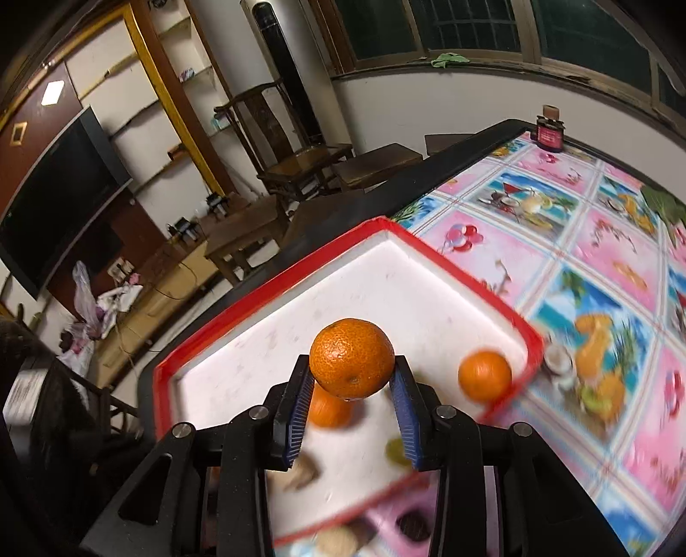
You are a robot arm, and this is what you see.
Is the point at (223, 285) nearer the camera than the point at (350, 147), or is it the reverse? Return JSON. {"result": "point at (350, 147)"}
Report the depth value at the point at (228, 219). Give it in centimetres. Return JSON. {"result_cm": 114.2}
Looking at this photo, what's the depth of the point at (227, 406), in centimetres? Return JSON. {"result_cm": 20.4}
Next: the point at (372, 335) or the point at (386, 149), which is closer to the camera? Return JSON. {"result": "point at (372, 335)"}
How far into the scene is the point at (268, 116), counting from the camera, in centimetres? Return JSON. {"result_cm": 122.9}
